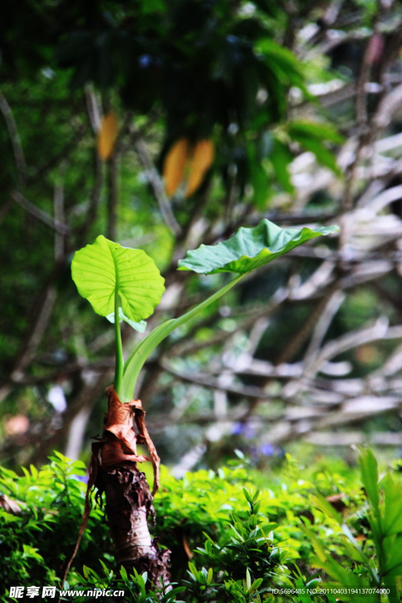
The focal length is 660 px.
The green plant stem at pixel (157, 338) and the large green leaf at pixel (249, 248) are 227 millimeters apart.
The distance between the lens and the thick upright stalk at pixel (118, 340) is 1047 millimeters.
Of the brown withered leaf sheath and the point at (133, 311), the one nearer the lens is the brown withered leaf sheath.
